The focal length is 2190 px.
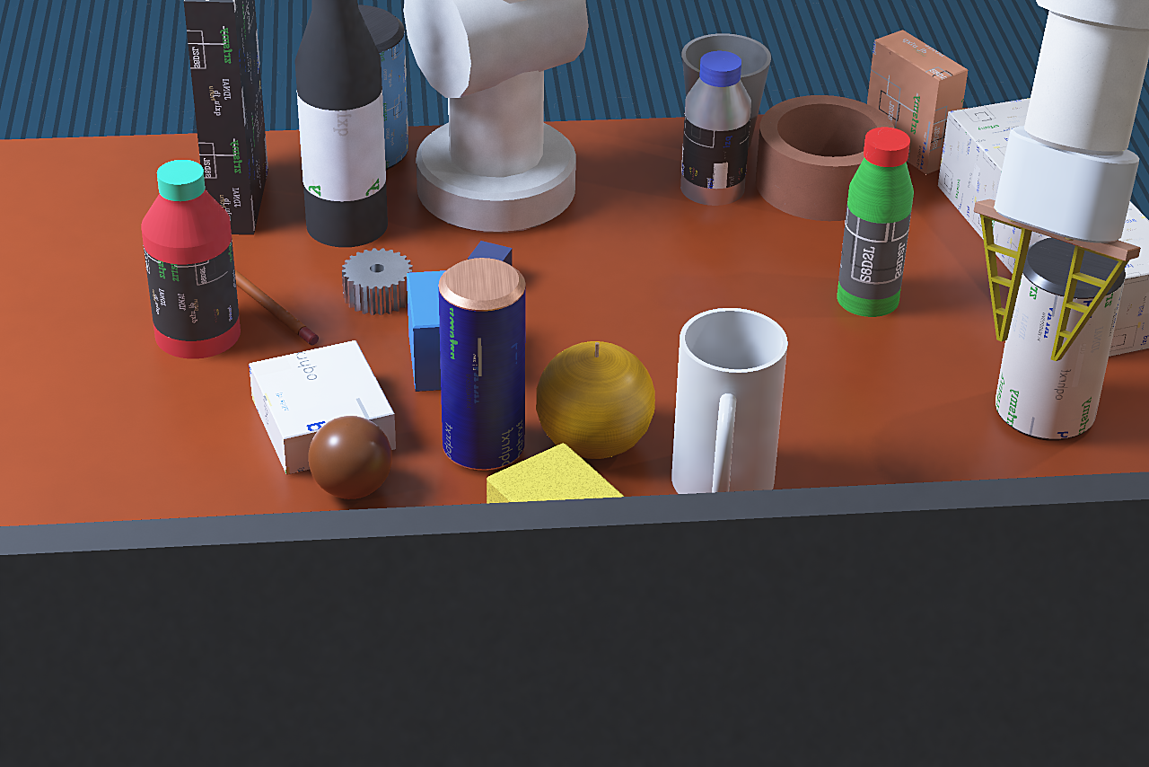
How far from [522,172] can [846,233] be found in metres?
0.251

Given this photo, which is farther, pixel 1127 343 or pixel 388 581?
pixel 1127 343

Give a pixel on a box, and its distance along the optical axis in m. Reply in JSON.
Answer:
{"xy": [316, 398], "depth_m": 1.402}

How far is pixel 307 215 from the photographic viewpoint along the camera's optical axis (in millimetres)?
1594

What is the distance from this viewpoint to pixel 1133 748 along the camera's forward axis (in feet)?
3.816

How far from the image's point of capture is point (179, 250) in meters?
1.427

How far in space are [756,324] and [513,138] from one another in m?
0.318

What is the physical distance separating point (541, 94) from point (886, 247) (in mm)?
281

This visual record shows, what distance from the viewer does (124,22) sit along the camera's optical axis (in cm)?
367.1

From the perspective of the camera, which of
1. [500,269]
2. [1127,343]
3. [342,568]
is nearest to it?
[342,568]

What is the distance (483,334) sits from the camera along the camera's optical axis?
4.342 feet

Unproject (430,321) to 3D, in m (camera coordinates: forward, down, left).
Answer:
(1.430, -0.041, 0.094)

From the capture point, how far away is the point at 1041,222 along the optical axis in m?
1.144

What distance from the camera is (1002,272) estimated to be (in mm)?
1580

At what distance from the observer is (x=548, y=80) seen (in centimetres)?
354.6

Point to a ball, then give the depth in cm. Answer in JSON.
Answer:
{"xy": [350, 457], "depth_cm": 133.8}

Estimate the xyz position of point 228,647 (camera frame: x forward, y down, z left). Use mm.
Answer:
(1056, 127, 167)

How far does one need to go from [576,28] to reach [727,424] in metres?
0.387

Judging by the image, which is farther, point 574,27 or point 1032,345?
point 574,27
